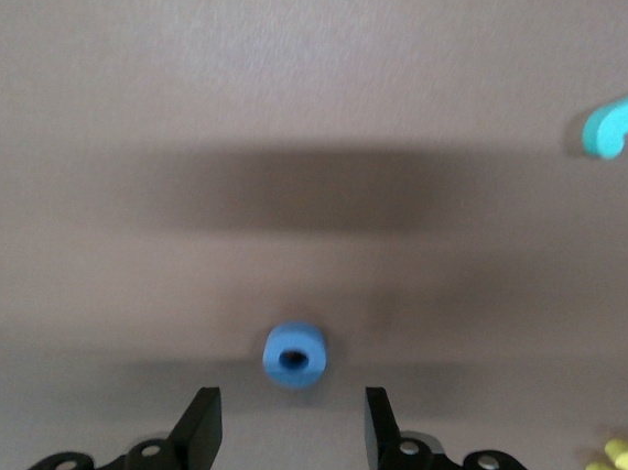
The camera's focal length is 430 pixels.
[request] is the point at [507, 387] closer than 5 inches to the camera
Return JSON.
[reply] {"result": false}
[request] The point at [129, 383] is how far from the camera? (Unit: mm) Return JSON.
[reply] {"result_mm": 173}
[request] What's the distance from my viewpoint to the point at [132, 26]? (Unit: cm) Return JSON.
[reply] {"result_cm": 13.5}
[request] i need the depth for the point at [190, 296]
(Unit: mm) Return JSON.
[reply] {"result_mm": 162}
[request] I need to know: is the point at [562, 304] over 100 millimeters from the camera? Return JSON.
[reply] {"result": true}
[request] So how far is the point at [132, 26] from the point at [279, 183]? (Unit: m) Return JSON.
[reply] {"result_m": 0.066}
